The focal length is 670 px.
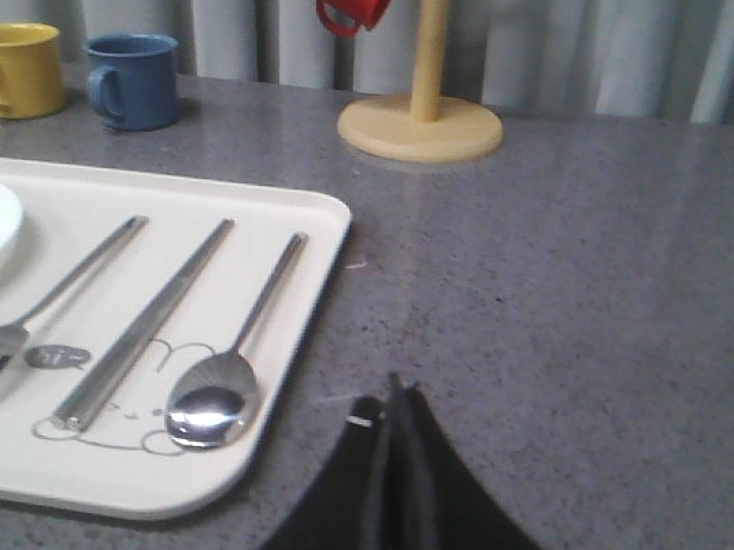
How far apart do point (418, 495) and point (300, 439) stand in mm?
214

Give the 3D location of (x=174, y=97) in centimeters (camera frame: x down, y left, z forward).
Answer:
(-15.5, 16.8, 59.2)

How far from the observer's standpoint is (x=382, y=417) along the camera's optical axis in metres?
0.104

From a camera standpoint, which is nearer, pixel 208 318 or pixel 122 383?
pixel 122 383

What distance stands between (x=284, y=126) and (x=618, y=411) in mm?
398

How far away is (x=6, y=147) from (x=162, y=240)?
0.680 feet

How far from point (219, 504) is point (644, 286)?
10.75 inches

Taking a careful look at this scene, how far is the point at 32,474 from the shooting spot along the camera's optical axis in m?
0.268

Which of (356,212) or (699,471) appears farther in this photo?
(356,212)

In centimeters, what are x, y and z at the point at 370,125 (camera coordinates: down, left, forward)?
(-13.0, -0.3, 58.1)

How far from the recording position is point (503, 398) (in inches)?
12.34

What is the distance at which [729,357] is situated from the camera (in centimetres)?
34.6

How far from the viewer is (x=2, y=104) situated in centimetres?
58.1

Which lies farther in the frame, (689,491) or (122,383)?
(122,383)

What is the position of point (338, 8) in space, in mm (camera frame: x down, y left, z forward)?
(-218, 23, 550)

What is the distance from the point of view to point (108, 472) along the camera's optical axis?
0.270 meters

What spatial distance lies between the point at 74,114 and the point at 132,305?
1.037 ft

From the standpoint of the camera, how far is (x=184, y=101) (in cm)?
64.4

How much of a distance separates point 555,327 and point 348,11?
0.326m

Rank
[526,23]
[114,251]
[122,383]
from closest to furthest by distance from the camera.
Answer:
[122,383] → [114,251] → [526,23]

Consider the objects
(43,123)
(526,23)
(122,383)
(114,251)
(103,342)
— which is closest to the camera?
(122,383)

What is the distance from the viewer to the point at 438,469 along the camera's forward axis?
8.7 cm

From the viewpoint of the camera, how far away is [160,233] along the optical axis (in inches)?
16.93
